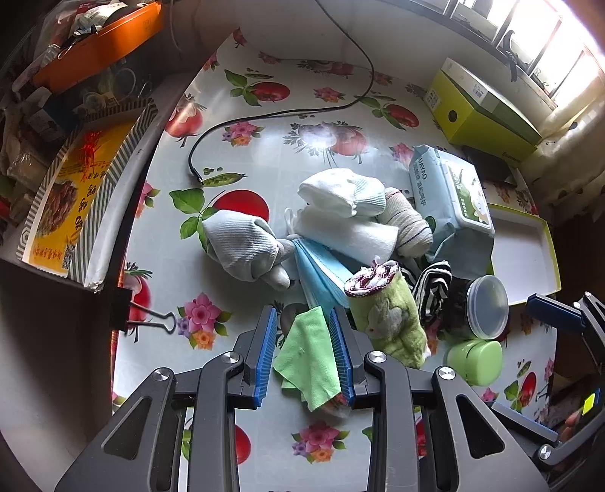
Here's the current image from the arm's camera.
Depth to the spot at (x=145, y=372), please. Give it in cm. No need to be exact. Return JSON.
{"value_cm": 19}

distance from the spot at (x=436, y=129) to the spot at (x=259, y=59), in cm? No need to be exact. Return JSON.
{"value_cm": 38}

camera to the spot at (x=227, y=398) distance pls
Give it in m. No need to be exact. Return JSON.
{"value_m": 0.06}

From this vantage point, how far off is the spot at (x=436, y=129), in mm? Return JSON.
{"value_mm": 353}

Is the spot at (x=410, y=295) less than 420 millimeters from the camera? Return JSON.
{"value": true}

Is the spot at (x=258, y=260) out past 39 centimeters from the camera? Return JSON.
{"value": false}

